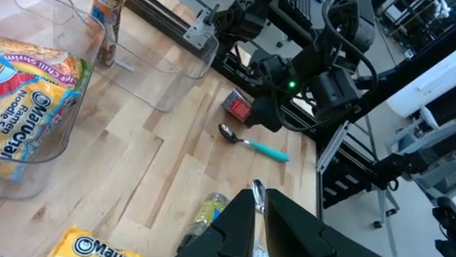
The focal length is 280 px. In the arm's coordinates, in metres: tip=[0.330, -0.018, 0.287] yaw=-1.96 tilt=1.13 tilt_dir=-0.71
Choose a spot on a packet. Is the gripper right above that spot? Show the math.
Packet: at (10, 105)
Where the gripper would land: below the image
Error right in the image ≈ -0.156 m
Error up in the image ≈ 0.179 m
Image right, in the arm's axes = (cos(yaw), sin(yaw)) = (cos(-1.96), sin(-1.96)) = (-0.379, -0.925)
Image up, in the arm's axes = (-sin(yaw), cos(yaw)) = (0.925, -0.379)
Move = error right × image right + error up × image up = -0.156 × (-0.379, -0.925) + 0.179 × (0.925, -0.379) = (0.225, 0.076) m
Goal = tip + move = (0.330, -0.018) + (0.225, 0.076) = (0.555, 0.058) m
Length of the move = √(0.225² + 0.076²) = 0.237 m
Lined up (within 0.02 m)? 0.237 ≥ 0.02, so no
